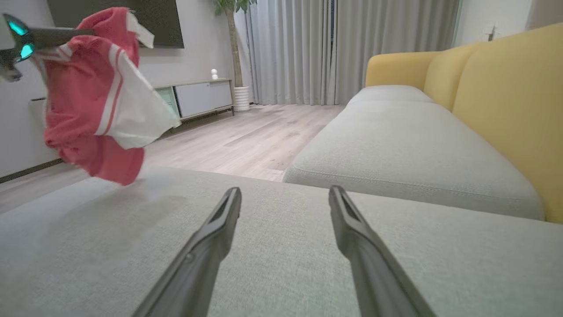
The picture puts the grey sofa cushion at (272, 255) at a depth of 0.23 m.
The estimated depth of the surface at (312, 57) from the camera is 3.40 m.
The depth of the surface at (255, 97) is 4.08 m.
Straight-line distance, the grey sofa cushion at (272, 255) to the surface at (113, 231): 0.23 m.
